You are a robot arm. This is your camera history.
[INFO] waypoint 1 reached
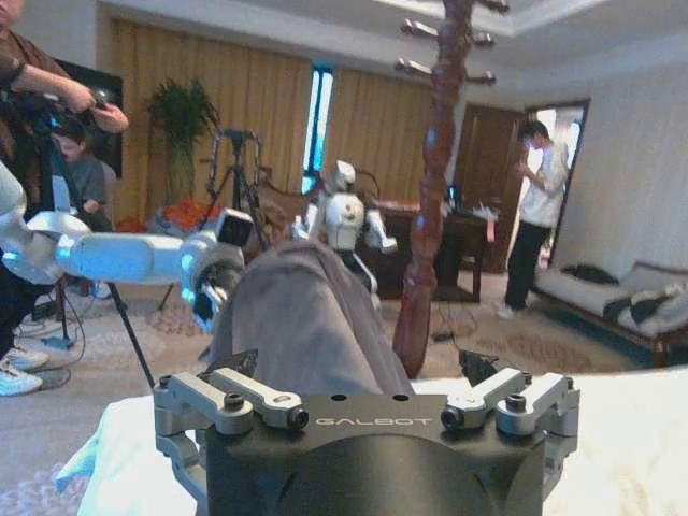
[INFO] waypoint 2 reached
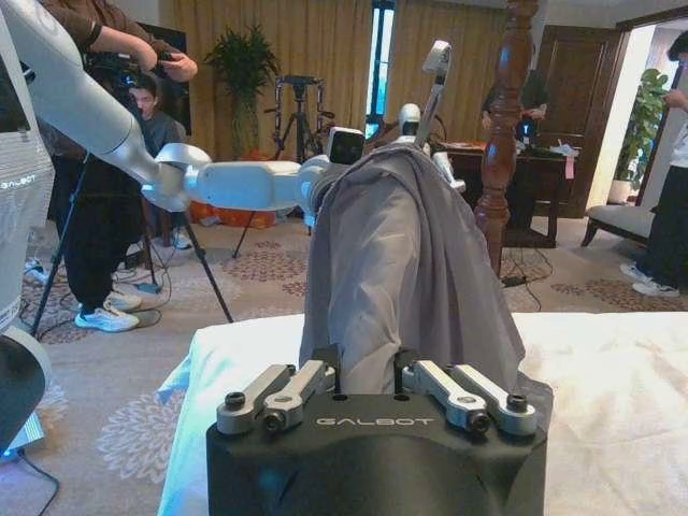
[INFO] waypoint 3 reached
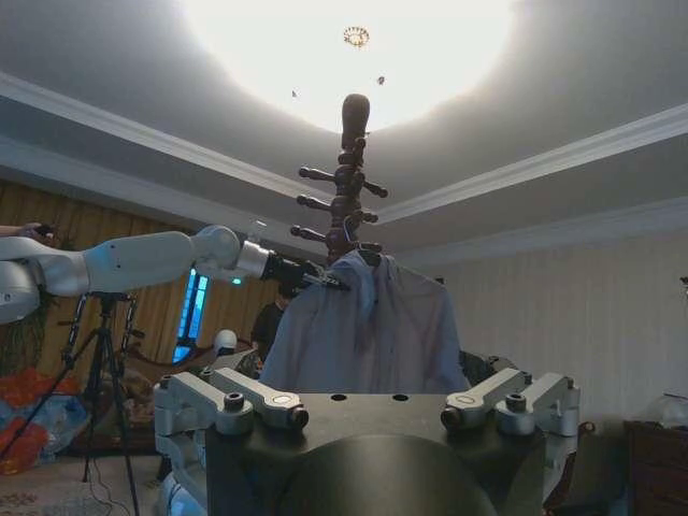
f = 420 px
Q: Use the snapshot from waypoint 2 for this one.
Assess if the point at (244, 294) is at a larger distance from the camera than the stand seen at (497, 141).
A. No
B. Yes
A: B. Yes
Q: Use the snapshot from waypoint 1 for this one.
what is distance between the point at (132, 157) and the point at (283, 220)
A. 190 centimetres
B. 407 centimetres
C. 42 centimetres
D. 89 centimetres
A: A. 190 centimetres
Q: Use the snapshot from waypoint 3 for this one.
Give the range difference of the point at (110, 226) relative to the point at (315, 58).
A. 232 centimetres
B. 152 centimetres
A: A. 232 centimetres
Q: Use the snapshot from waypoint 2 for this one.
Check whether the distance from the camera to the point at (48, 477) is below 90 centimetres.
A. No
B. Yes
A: A. No
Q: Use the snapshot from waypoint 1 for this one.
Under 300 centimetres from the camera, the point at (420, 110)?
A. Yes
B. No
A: B. No
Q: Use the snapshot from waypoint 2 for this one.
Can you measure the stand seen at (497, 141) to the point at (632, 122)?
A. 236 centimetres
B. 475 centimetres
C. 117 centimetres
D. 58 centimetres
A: B. 475 centimetres
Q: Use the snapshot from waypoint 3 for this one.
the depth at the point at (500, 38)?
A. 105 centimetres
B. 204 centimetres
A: B. 204 centimetres
